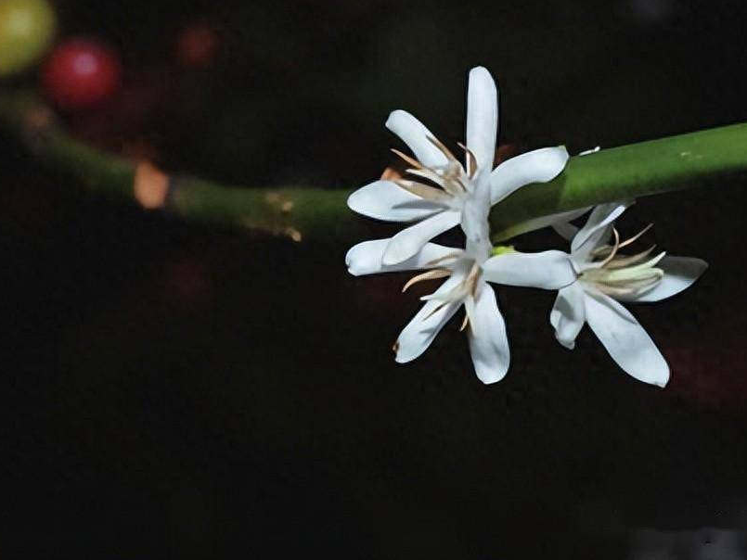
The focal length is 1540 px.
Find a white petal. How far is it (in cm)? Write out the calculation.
Position in the image: (375, 258)
Endpoints: (347, 260), (462, 252)
Span in the image = √((462 - 347)² + (260 - 252)²) = 115 px
Real span ≈ 1.5 cm
Distance from the camera = focal length × real span / span in the image = 1540 × 1.5 / 115 = 20.1 cm
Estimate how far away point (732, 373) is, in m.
0.324
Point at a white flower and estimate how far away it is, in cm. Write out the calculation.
Position in the image: (464, 295)
Endpoints: (351, 273), (572, 282)
Span in the image = √((572 - 351)² + (282 - 273)²) = 221 px
Real span ≈ 2.9 cm
Distance from the camera = focal length × real span / span in the image = 1540 × 2.9 / 221 = 20.2 cm
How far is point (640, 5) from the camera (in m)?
0.335
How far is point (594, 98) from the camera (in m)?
0.335
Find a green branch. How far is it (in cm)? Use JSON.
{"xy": [334, 212], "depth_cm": 22.6}
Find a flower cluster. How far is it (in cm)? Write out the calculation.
Position in the image: (484, 265)
Endpoints: (372, 182), (669, 369)
Span in the image = √((669 - 372)² + (369 - 182)²) = 351 px
Real span ≈ 4.6 cm
Distance from the camera = focal length × real span / span in the image = 1540 × 4.6 / 351 = 20.2 cm
